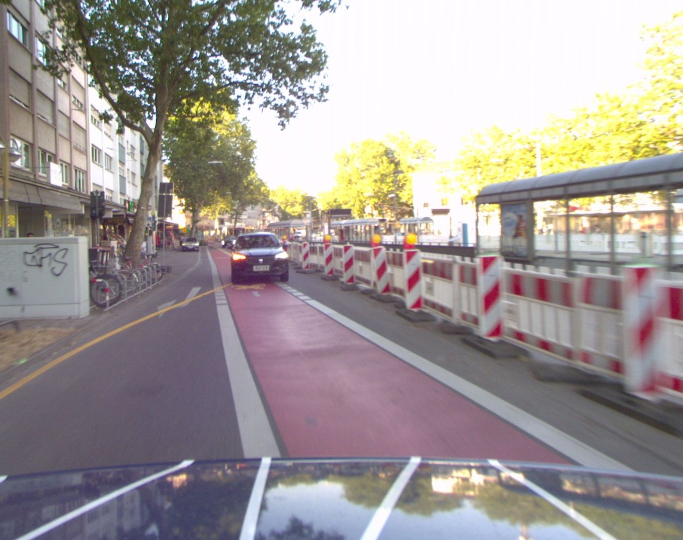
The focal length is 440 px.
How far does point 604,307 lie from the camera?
452 cm

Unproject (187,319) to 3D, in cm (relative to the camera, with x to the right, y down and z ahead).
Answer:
(-318, 100, 864)

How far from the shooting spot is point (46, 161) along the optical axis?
1984 centimetres

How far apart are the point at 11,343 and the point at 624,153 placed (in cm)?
4794

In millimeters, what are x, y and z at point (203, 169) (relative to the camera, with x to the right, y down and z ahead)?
(-15379, -11040, 46068)

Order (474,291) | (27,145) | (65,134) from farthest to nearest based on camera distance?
(65,134) → (27,145) → (474,291)

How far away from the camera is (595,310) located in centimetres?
459

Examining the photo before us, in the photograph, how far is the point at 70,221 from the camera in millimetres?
24114

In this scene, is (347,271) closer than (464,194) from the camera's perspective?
Yes

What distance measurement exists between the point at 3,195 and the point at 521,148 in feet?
200

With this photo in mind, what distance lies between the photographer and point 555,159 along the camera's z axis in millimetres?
57546

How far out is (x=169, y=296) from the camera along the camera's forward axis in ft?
38.7

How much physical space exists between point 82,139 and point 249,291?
70.8ft

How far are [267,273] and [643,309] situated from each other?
1116 cm

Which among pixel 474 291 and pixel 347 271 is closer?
pixel 474 291

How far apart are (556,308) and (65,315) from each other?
746 cm

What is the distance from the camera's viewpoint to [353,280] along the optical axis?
1205 centimetres

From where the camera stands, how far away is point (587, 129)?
181 ft

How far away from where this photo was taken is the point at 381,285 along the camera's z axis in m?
9.99

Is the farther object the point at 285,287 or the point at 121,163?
the point at 121,163

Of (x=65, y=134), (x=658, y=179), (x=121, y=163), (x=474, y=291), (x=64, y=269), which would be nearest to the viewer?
(x=474, y=291)

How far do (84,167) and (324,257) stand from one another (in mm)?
21198

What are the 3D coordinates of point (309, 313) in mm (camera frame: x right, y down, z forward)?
(-728, 855, 8971)
